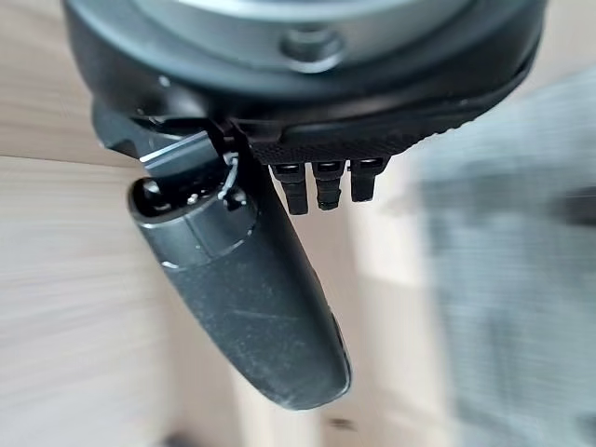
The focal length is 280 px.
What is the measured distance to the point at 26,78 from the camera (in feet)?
0.807

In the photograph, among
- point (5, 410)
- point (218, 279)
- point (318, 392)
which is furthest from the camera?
point (5, 410)

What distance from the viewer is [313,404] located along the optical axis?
95mm

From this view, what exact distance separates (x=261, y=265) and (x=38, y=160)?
0.511 m

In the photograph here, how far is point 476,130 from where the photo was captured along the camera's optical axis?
1.774 feet

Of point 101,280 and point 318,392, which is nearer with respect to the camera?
point 318,392

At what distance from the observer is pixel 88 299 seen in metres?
0.441

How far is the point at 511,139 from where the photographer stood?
50.8 centimetres

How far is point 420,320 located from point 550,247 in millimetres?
254

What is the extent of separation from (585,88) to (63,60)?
2.286ft

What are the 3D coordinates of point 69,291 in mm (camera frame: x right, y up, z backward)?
(-340, -86, -423)

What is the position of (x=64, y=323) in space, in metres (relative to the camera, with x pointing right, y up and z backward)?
(-0.339, -0.132, -0.413)

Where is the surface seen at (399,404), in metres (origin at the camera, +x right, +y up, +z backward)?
(0.215, -0.360, -0.594)

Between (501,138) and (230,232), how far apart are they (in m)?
0.624

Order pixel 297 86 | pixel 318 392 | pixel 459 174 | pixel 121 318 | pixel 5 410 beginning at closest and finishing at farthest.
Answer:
pixel 297 86 < pixel 318 392 < pixel 5 410 < pixel 121 318 < pixel 459 174

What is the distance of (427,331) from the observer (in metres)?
0.600

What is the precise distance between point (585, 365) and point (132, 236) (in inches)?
31.44

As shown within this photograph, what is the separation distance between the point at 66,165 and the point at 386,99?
1.775 ft

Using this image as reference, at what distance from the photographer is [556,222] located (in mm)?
476

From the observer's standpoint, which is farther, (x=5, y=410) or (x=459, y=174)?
(x=459, y=174)

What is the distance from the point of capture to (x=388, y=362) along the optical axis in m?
0.602

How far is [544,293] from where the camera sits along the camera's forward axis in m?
0.490

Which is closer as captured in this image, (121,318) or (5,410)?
(5,410)
